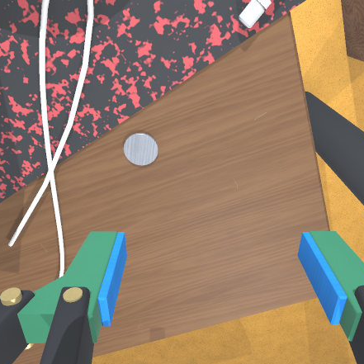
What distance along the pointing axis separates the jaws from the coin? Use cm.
11.6 centimeters.
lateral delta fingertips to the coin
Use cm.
3.8 centimeters left.
